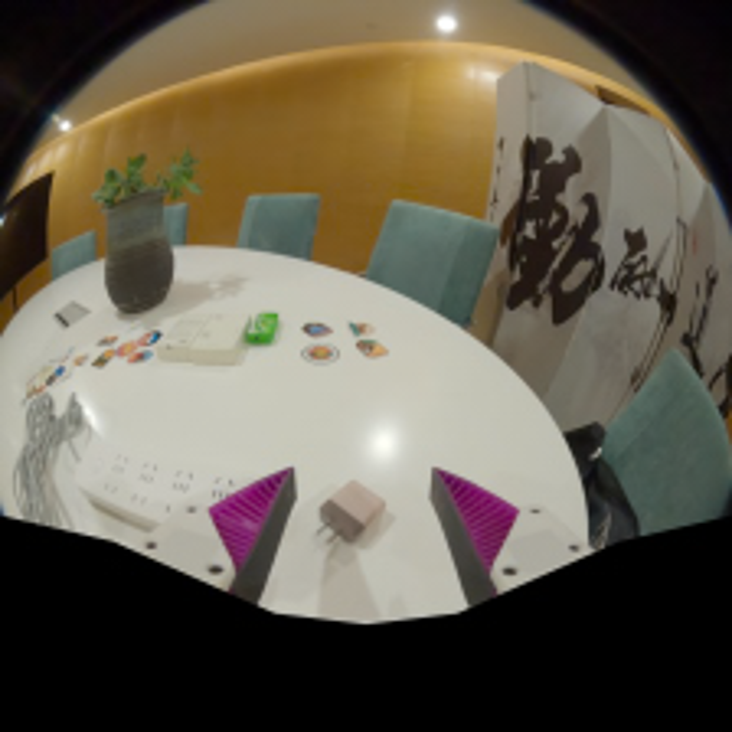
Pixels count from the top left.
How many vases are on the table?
There is one vase on the table.
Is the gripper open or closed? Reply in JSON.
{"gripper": "open"}
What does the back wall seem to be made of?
The back wall seems to be made of wood panelling.
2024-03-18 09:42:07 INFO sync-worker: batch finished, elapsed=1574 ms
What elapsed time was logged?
The logged elapsed time was 1574 ms.
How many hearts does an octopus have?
Three hearts
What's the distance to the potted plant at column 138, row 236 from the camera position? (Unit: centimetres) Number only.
40.9
